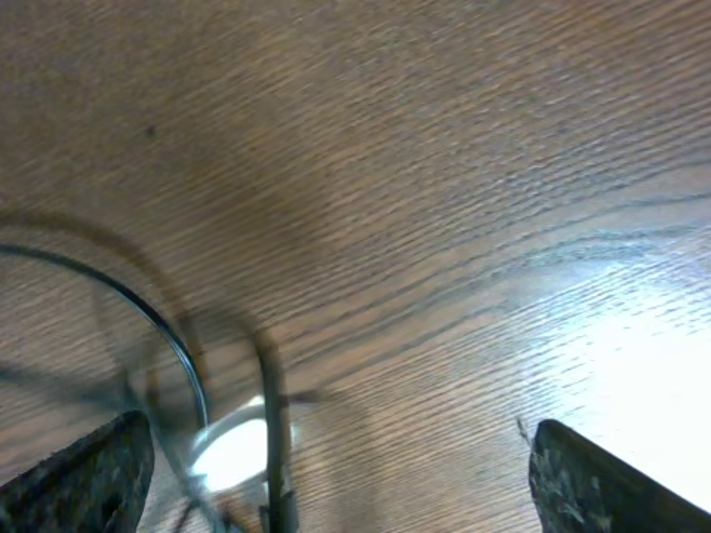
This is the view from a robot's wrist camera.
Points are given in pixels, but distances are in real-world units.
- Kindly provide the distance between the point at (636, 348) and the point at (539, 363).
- 33 mm
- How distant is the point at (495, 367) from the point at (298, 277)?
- 74 mm
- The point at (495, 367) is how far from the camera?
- 165 mm
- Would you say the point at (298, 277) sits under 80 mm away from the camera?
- No
